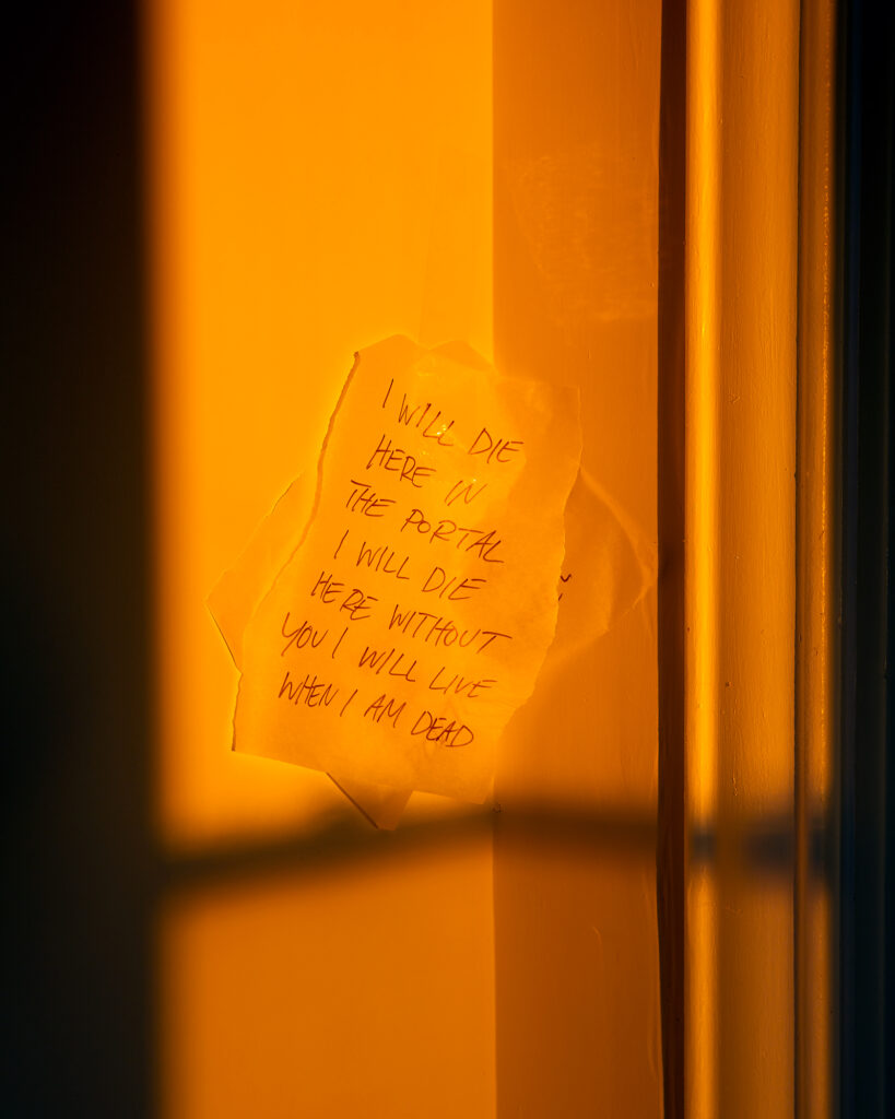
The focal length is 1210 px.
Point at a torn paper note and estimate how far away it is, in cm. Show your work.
Pixel: (416, 576)
Edges: (342, 781), (486, 368)
Size in the image = √((486 - 342)² + (781 - 368)²) = 437 px
Actual size ≈ 15.0 cm
Depth = focal length · actual size / size in the image = 1210 · 15.0 / 437 = 41.5 cm
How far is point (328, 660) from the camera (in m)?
0.41
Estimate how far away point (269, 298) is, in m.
0.41
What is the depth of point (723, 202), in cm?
35.0
